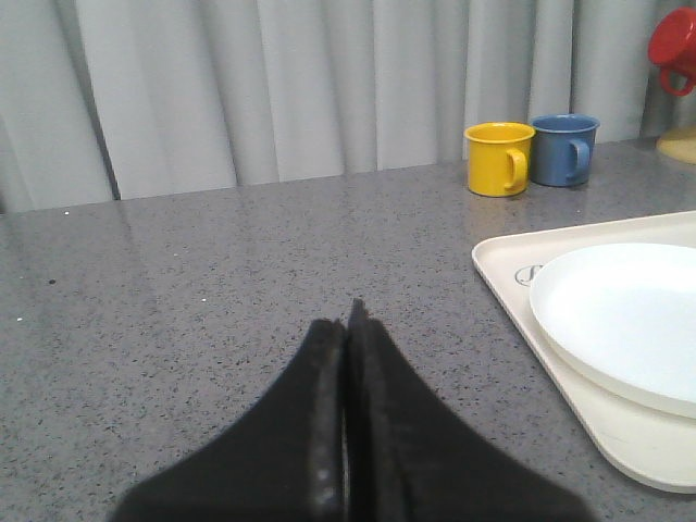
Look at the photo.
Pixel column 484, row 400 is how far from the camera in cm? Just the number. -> 33.2
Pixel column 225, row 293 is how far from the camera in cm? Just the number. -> 47.4
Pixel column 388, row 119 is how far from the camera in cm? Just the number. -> 70.9
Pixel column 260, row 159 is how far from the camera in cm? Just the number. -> 72.0
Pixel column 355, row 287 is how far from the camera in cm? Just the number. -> 46.4
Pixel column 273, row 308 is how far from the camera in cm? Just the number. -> 44.6
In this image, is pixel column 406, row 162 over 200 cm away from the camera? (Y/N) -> N
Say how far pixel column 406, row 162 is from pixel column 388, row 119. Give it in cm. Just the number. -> 6.8
